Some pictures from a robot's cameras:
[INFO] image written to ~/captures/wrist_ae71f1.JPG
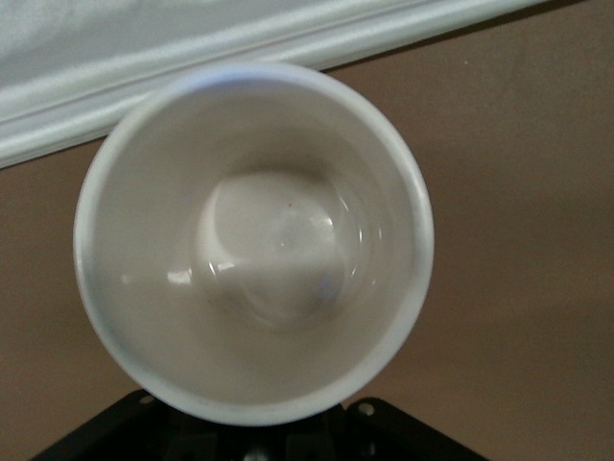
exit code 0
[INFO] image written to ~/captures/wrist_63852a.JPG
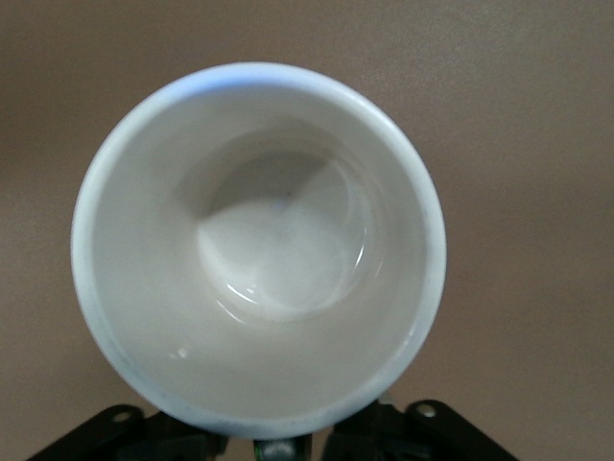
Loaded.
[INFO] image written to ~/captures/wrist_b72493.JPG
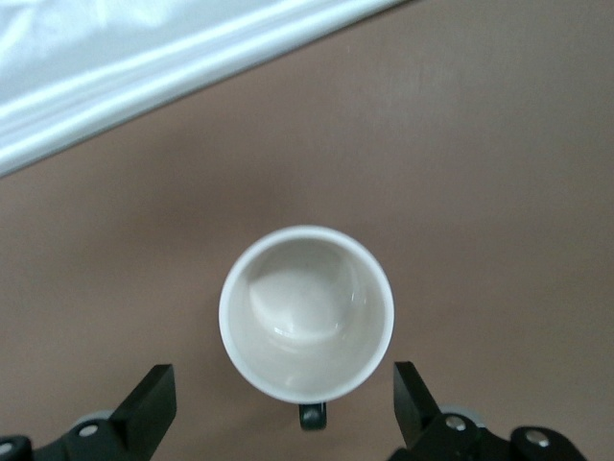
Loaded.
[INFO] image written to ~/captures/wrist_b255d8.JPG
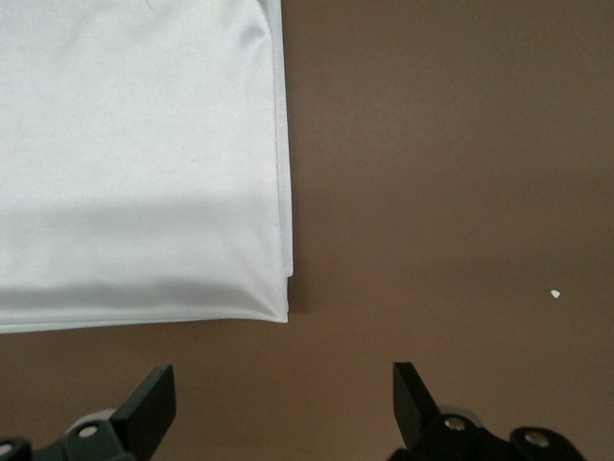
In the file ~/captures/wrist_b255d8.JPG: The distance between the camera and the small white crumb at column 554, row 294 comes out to thirty-nine centimetres.
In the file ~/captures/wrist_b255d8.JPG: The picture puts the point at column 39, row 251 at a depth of thirty-four centimetres.
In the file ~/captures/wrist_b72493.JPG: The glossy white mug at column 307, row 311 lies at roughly twenty-eight centimetres from the camera.
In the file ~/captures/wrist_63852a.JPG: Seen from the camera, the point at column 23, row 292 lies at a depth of nineteen centimetres.
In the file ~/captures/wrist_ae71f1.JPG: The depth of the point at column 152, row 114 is nine centimetres.
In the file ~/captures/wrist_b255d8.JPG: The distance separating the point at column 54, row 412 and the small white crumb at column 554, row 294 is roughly fifty-four centimetres.
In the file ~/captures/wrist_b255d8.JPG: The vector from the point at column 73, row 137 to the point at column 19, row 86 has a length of six centimetres.
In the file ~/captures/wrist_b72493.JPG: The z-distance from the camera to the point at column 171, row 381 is fifteen centimetres.
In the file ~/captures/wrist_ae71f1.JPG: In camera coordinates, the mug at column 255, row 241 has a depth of seventeen centimetres.
